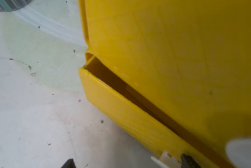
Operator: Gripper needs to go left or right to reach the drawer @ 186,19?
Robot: right
